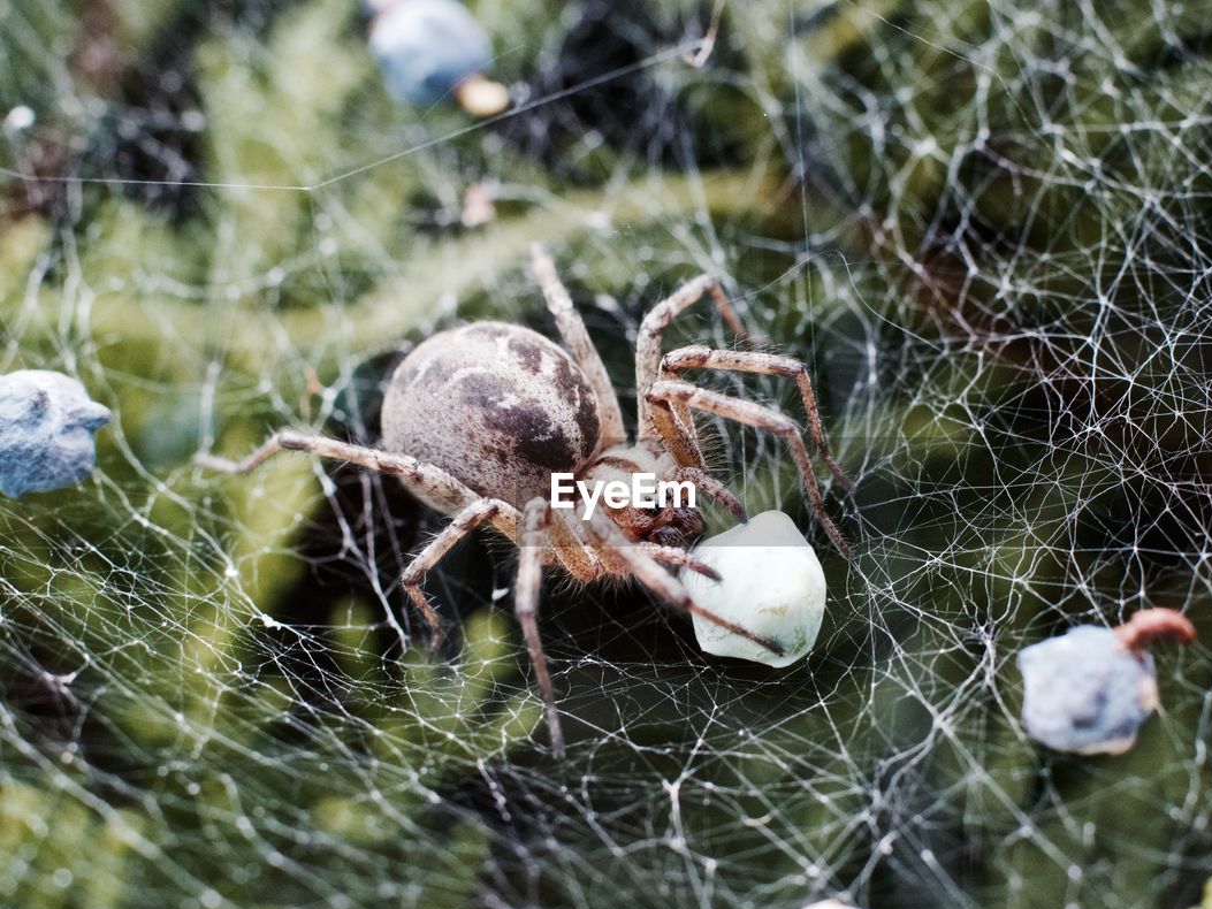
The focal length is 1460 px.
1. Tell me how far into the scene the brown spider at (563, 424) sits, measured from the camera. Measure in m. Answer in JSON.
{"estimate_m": 0.085}
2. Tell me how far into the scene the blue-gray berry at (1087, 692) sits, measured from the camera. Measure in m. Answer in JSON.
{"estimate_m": 0.070}
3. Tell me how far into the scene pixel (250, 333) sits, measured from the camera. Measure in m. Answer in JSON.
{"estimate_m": 0.102}
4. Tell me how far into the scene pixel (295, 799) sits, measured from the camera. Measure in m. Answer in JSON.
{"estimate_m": 0.080}
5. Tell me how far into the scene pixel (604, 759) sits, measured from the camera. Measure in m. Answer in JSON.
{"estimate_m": 0.076}
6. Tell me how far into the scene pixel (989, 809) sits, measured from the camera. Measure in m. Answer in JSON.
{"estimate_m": 0.076}
